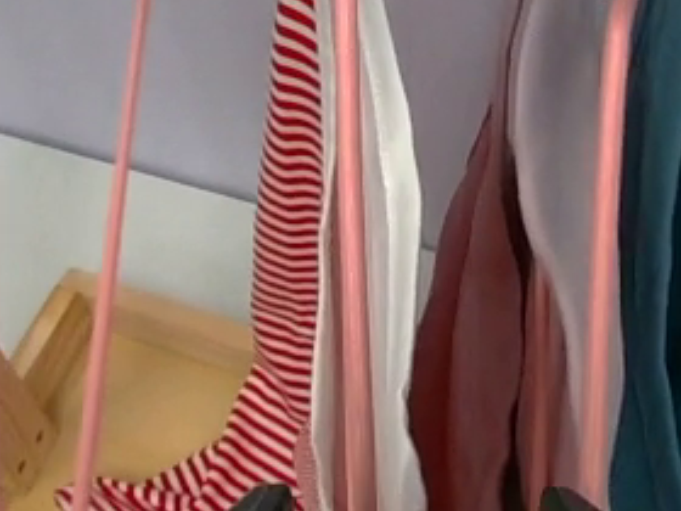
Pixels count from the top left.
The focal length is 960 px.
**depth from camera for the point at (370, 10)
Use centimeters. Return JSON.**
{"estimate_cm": 17.7}

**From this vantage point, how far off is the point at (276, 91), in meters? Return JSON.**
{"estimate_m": 0.410}

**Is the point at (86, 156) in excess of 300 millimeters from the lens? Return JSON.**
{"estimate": true}

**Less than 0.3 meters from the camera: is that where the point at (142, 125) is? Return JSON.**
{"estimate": false}

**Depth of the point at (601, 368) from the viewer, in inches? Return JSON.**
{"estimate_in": 6.3}

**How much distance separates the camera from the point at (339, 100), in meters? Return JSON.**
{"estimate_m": 0.168}

